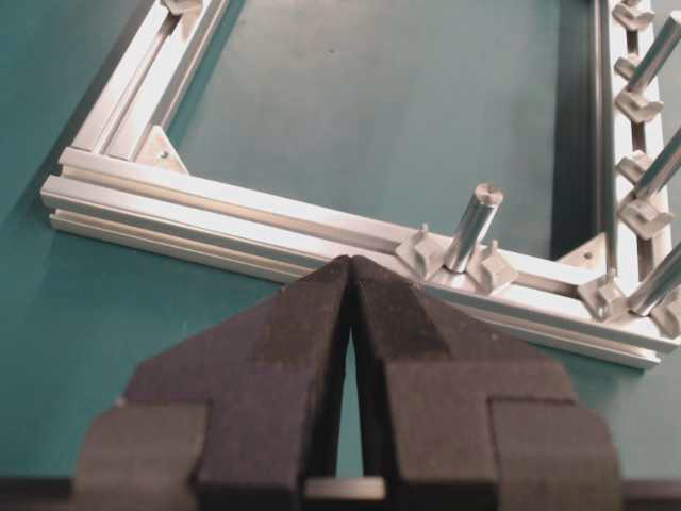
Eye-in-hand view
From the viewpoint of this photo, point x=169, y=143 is 0.350m away.
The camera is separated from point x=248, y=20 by 0.443m.
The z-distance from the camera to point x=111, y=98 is 0.356m.
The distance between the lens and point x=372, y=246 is 0.331m.
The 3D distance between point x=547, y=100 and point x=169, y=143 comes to 0.241m.
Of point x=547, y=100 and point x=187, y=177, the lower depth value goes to point x=187, y=177.
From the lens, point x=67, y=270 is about 0.326m away.
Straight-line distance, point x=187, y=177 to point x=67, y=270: 0.073m.
